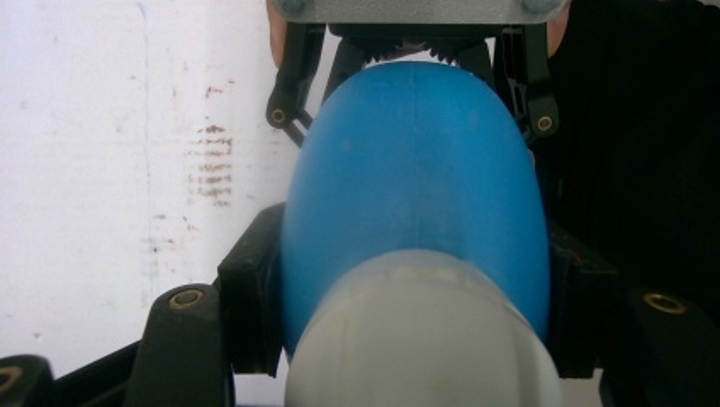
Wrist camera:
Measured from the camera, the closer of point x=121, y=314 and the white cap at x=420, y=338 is the white cap at x=420, y=338.
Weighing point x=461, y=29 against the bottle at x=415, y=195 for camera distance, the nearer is the bottle at x=415, y=195.
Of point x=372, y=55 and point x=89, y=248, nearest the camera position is point x=372, y=55.
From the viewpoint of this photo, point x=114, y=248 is 0.342 m away.
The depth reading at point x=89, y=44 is 0.321 m.
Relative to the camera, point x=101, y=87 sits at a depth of 0.325 m.
